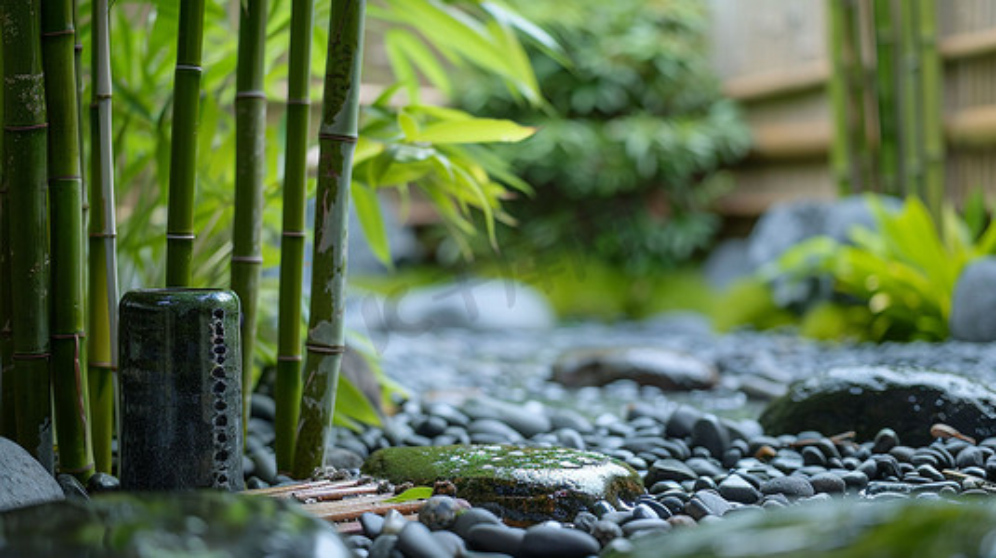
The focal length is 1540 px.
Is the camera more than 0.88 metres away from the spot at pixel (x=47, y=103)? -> yes
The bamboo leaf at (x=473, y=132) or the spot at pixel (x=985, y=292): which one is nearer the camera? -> the bamboo leaf at (x=473, y=132)
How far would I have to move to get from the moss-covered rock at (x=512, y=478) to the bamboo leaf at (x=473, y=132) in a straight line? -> about 0.36 metres
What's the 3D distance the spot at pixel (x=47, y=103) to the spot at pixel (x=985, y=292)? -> about 1.46 metres
